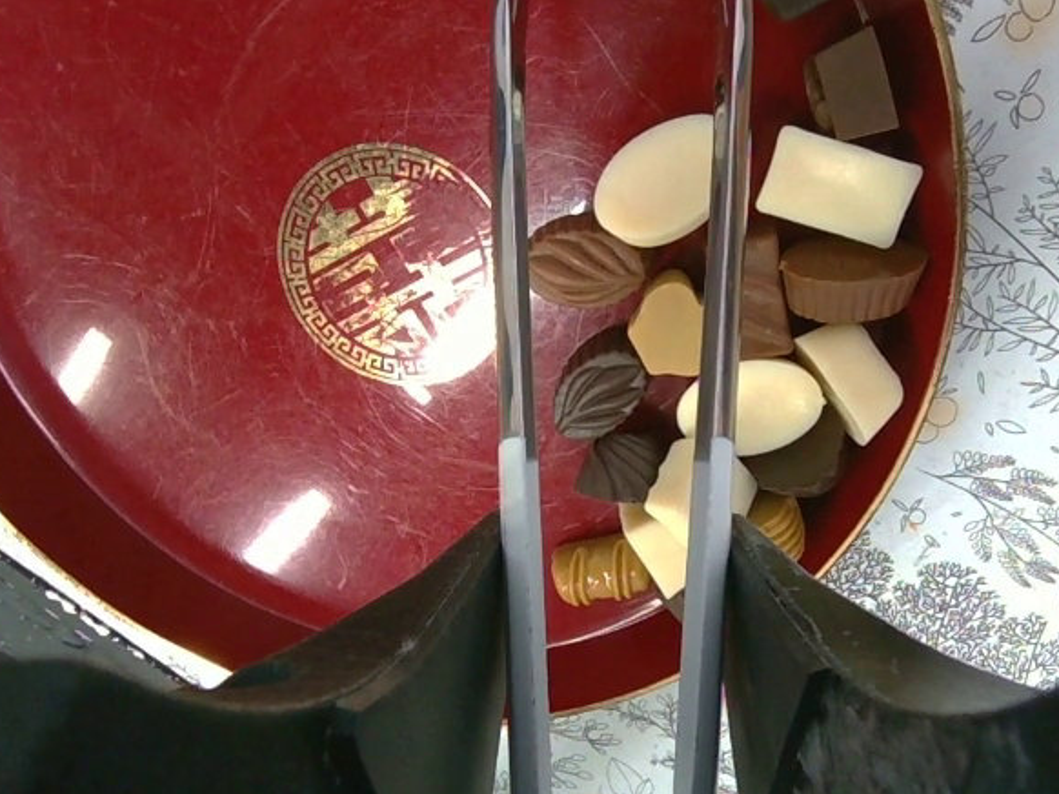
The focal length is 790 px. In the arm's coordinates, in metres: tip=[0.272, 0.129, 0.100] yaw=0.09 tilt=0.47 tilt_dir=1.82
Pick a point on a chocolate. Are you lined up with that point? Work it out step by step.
Chocolate: at (599, 392)
Spot straight below the gripper: (641, 383)
Offset right in the image ≈ -0.011 m
Offset up in the image ≈ -0.003 m
Image right, in the arm's axes = (cos(yaw), sin(yaw)) = (cos(0.09), sin(0.09)) = (0.996, 0.090)
Image up, in the arm's axes = (-sin(yaw), cos(yaw)) = (-0.090, 0.996)
Move = offset right × image right + offset up × image up = -0.011 × (0.996, 0.090) + (-0.003) × (-0.090, 0.996) = (-0.011, -0.004) m
Target = tip + move = (0.272, 0.129) + (-0.011, -0.004) = (0.261, 0.125) m
Distance to move = √((-0.011)² + (-0.004)²) = 0.012 m
Lined up (within 0.02 m)? 0.012 < 0.02, so yes
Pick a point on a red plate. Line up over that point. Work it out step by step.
Red plate: at (202, 148)
Spot straight below the gripper: (641, 383)
Offset right in the image ≈ -0.123 m
Offset up in the image ≈ 0.062 m
Image right, in the arm's axes = (cos(yaw), sin(yaw)) = (cos(0.09), sin(0.09)) = (0.996, 0.090)
Image up, in the arm's axes = (-sin(yaw), cos(yaw)) = (-0.090, 0.996)
Move = offset right × image right + offset up × image up = -0.123 × (0.996, 0.090) + 0.062 × (-0.090, 0.996) = (-0.128, 0.051) m
Target = tip + move = (0.272, 0.129) + (-0.128, 0.051) = (0.144, 0.180) m
Distance to move = √((-0.128)² + 0.051²) = 0.138 m
Lined up before moving (within 0.02 m)? 0.138 ≥ 0.02, so no
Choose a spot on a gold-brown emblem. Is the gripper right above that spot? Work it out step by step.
Gold-brown emblem: at (384, 219)
Spot straight below the gripper: (641, 383)
Offset right in the image ≈ -0.072 m
Offset up in the image ≈ 0.043 m
Image right, in the arm's axes = (cos(yaw), sin(yaw)) = (cos(0.09), sin(0.09)) = (0.996, 0.090)
Image up, in the arm's axes = (-sin(yaw), cos(yaw)) = (-0.090, 0.996)
Move = offset right × image right + offset up × image up = -0.072 × (0.996, 0.090) + 0.043 × (-0.090, 0.996) = (-0.076, 0.036) m
Target = tip + move = (0.272, 0.129) + (-0.076, 0.036) = (0.196, 0.165) m
Distance to move = √((-0.076)² + 0.036²) = 0.084 m
Lined up (within 0.02 m)? 0.084 ≥ 0.02, so no
